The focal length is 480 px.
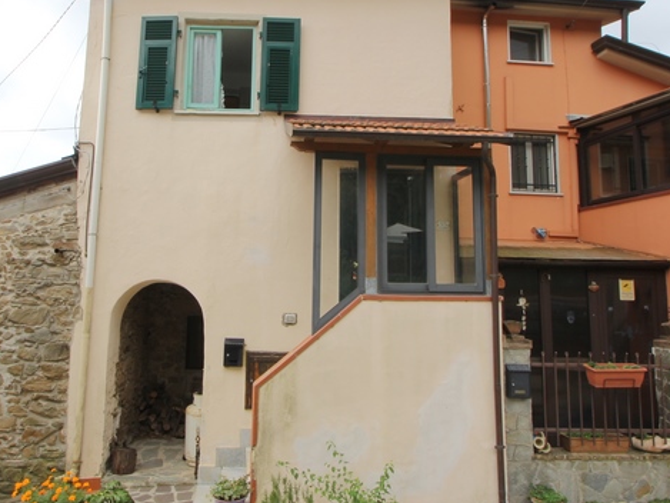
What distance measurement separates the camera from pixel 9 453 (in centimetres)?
591

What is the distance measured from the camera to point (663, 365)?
6493 mm

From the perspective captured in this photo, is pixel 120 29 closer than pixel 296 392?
No

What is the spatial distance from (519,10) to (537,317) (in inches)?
237

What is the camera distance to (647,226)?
8859 millimetres

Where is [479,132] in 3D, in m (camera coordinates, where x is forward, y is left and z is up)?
(5.75, -1.65, 1.41)

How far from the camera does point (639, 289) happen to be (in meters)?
8.62

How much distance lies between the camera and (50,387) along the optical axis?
19.7ft

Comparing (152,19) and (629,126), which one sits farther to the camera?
(629,126)

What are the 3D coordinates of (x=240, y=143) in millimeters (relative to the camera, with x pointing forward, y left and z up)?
(6547, 1339, 1524)

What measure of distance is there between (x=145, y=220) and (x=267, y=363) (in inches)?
100

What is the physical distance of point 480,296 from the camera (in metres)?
5.88

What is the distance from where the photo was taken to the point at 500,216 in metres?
9.70

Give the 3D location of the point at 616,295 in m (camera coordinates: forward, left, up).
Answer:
(8.59, -4.55, -0.67)

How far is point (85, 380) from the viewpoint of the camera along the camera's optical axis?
6.10 metres

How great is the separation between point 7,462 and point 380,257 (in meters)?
5.39

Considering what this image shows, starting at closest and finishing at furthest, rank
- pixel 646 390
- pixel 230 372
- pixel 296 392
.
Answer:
pixel 296 392, pixel 230 372, pixel 646 390

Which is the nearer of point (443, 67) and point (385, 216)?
point (385, 216)

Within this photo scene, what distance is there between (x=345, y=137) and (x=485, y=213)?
78.9 inches

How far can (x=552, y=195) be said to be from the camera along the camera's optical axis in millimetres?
9935

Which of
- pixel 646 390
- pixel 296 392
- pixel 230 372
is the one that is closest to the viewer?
pixel 296 392

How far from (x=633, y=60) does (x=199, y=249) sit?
9605 millimetres

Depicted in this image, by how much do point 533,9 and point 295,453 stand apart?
368 inches
